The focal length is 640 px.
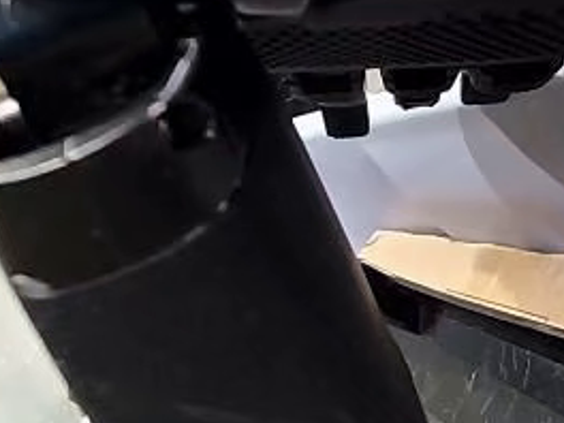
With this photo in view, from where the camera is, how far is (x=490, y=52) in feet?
0.222

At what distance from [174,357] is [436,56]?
4.1cm

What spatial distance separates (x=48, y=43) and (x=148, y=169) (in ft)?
0.042

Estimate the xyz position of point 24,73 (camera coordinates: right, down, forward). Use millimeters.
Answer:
(-21, -11, 56)

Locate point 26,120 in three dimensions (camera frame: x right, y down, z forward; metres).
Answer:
(-0.022, -0.008, 0.058)

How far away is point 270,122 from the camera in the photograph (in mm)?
61

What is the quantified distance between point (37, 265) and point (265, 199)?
0.067ft

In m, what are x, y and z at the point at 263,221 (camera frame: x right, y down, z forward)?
(-0.002, 0.001, 0.059)

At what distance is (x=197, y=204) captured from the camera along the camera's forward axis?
0.056 meters

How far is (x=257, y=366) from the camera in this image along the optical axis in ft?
0.198

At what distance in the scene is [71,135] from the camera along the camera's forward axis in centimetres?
5.7

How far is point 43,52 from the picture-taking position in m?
0.055

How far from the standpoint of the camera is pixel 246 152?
0.058 metres

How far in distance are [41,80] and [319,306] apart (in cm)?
3.1

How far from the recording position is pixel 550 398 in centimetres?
19.5

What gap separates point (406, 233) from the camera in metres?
0.368
